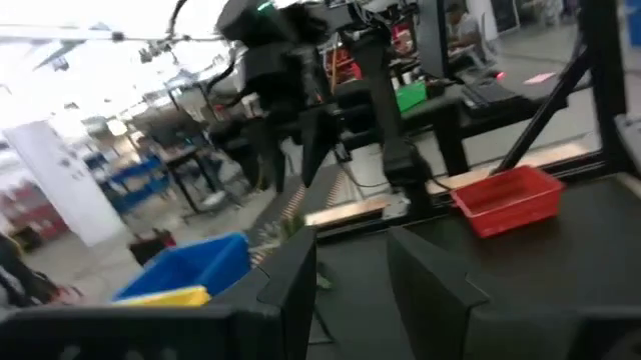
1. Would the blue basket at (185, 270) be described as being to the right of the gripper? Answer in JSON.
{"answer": false}
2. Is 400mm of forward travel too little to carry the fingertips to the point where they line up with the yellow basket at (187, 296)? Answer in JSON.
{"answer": false}
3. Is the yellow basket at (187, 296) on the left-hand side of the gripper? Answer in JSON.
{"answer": true}
